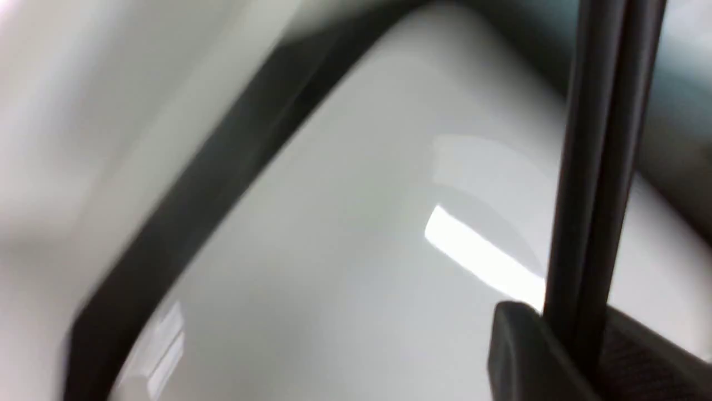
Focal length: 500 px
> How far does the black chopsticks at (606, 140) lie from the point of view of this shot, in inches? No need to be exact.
around 4 inches
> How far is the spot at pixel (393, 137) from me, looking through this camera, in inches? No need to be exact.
around 11 inches
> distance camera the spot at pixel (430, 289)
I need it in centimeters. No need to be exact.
around 27 centimeters
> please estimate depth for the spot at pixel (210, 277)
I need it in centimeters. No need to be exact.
around 28 centimeters
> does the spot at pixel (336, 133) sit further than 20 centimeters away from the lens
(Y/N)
Y
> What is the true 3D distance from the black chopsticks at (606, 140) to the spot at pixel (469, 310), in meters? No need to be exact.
around 0.19 meters
